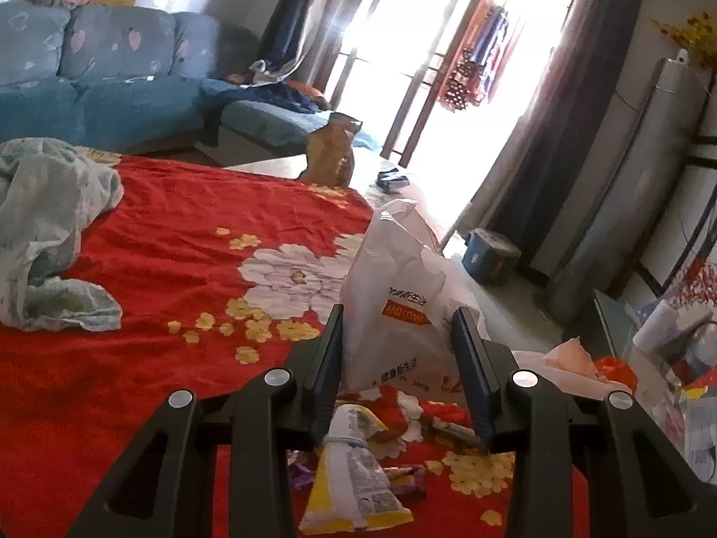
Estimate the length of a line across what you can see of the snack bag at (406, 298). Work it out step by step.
Physical span ≈ 4.8 cm
Edge pixels: (341, 291), (478, 307)
Apparent span = √((478 − 341)² + (307 − 291)²) = 138 px
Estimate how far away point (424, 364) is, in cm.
10.5
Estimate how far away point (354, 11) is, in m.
2.324
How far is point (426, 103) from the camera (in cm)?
240.8
